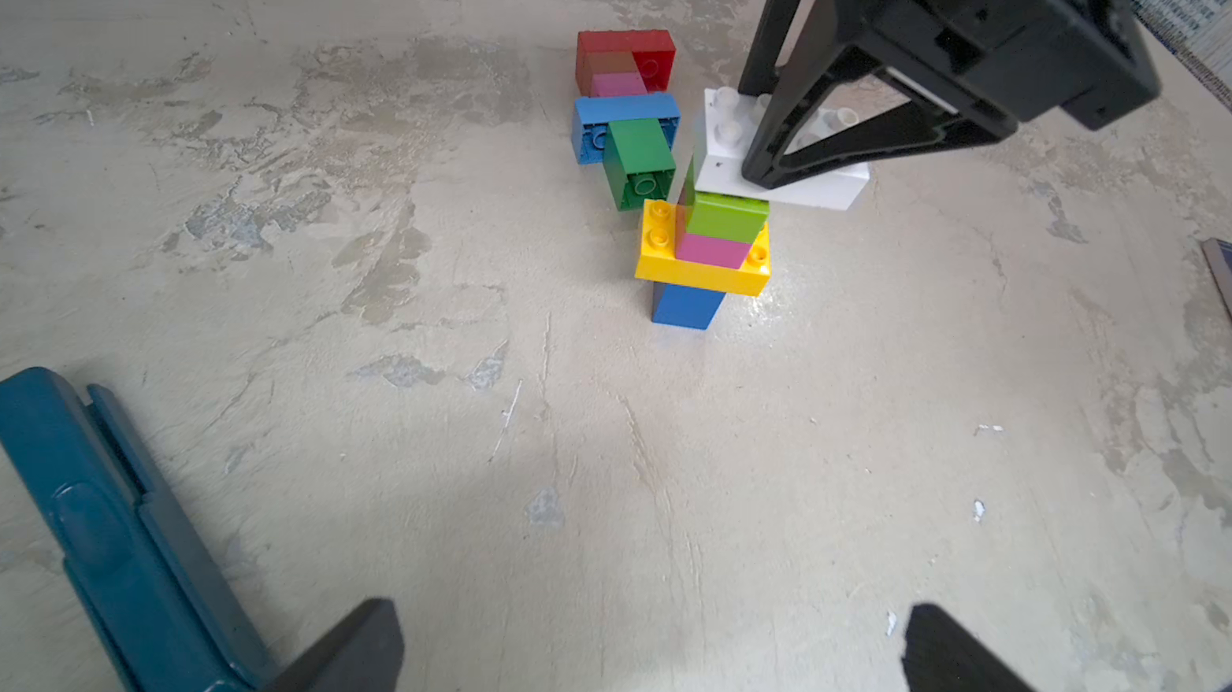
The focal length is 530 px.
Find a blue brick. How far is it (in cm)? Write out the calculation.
Position in the image: (684, 305)
Edge pixels: (652, 301), (716, 311)
Apparent span = sqrt((716 - 652)^2 + (311 - 301)^2) = 65 px
Real span ≈ 3.4 cm
Distance = focal length * real span / apparent span = 530 * 3.4 / 65 = 27.7 cm
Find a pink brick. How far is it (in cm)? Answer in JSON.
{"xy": [611, 85], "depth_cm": 32.6}
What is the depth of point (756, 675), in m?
0.222
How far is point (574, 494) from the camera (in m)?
0.242
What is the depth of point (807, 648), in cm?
23.0
